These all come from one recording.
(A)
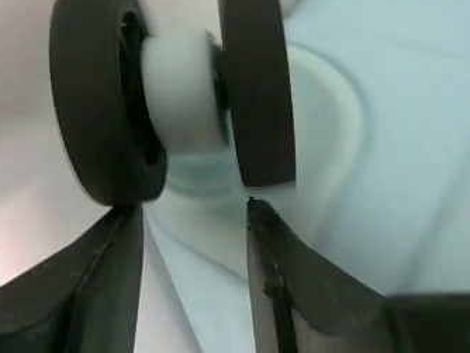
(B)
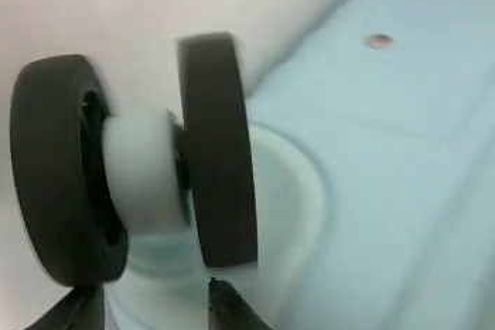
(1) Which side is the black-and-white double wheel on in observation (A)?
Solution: Left
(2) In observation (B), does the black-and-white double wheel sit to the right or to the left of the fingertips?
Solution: Left
